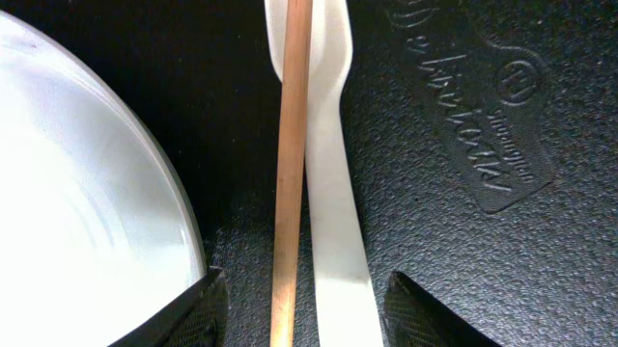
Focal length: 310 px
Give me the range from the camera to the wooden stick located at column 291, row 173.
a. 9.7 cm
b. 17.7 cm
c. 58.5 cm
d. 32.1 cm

a

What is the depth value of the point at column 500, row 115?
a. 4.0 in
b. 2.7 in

a

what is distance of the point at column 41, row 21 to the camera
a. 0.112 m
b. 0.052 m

a

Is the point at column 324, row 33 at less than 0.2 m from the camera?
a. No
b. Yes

b

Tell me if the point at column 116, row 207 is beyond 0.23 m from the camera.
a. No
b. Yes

a

